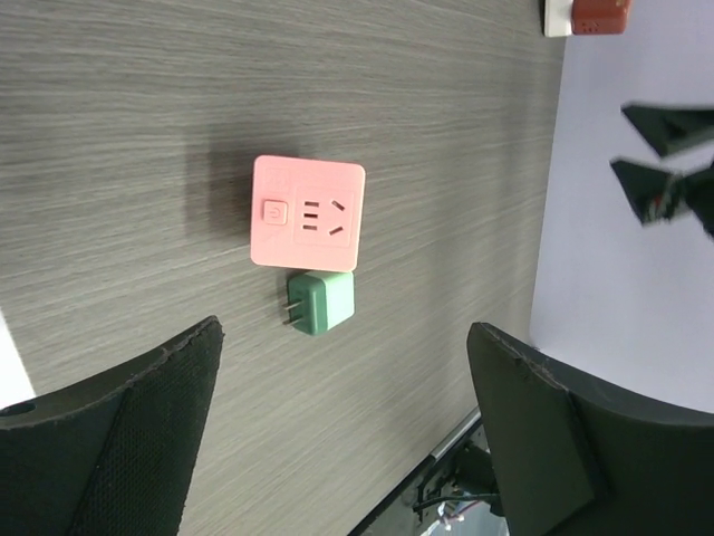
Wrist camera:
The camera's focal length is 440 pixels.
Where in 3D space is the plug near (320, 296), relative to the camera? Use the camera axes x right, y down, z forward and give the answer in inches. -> [-1.0, 0.7, 12.1]
